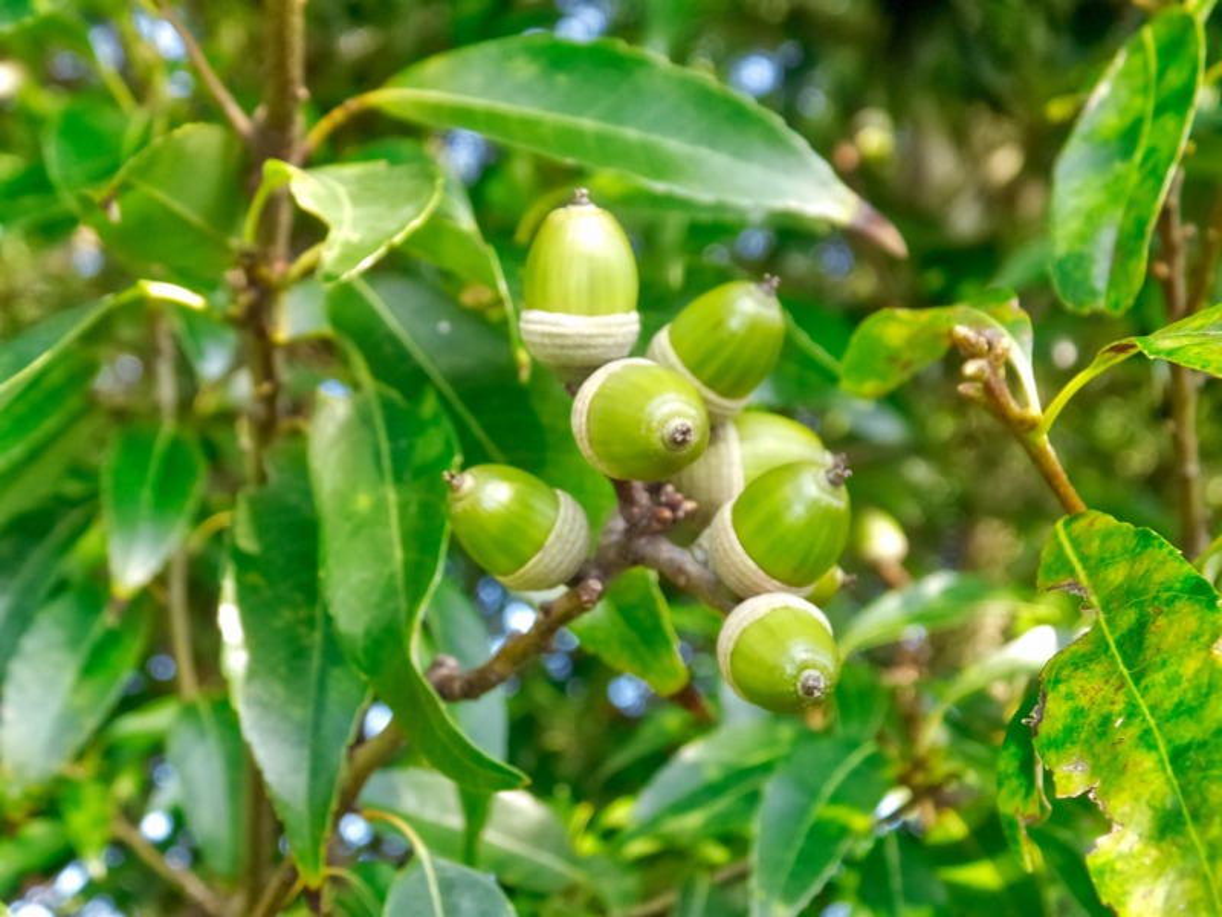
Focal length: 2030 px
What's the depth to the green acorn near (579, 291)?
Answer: About 8.8 in from the camera.
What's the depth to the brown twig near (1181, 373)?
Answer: About 11.3 in from the camera.
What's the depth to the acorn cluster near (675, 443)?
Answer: About 8.3 in from the camera.
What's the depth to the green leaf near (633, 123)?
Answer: About 11.2 in from the camera.
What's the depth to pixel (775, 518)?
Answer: About 8.4 in from the camera.
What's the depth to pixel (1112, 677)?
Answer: About 8.4 in from the camera.
